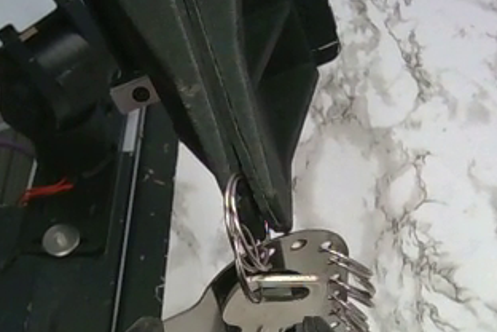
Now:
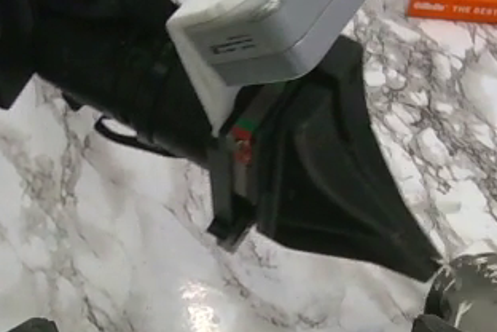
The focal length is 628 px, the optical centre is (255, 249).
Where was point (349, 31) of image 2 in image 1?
out of view
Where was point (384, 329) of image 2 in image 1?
out of view
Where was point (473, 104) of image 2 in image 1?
out of view
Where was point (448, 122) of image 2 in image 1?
out of view
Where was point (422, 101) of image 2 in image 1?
out of view
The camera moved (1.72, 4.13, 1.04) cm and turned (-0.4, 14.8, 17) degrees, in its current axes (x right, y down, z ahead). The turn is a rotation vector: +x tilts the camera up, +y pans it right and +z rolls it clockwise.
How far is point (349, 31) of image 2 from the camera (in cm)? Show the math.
Same point in image 1: out of view, so can't triangulate
Estimated depth ≈ 59.3 cm
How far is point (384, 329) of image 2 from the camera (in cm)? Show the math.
Same point in image 1: out of view, so can't triangulate
Estimated depth ≈ 42.7 cm
